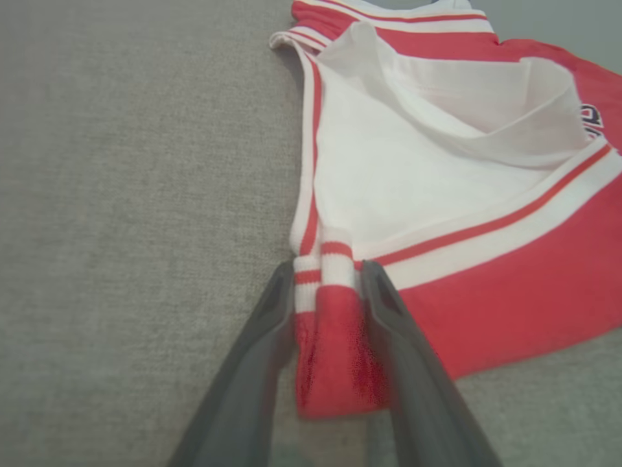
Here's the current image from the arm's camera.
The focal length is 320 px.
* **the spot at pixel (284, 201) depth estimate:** 11.7 cm.
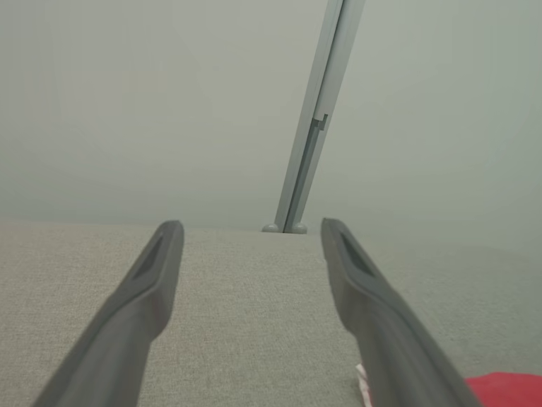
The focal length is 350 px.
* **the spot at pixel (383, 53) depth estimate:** 70.0 cm.
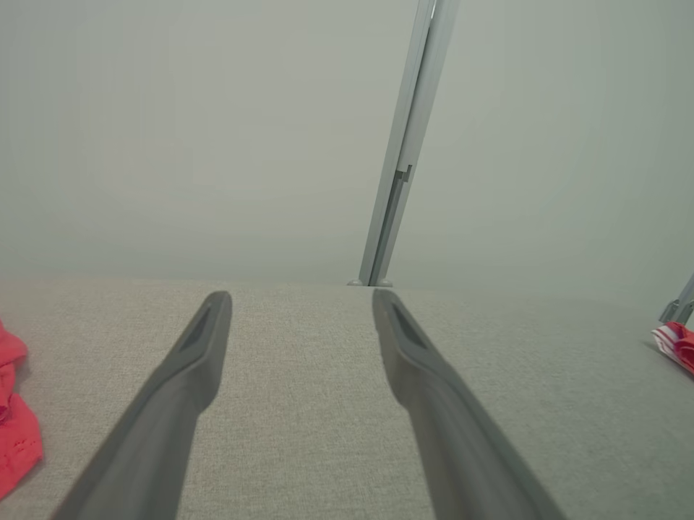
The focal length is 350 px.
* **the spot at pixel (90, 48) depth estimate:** 49.9 cm.
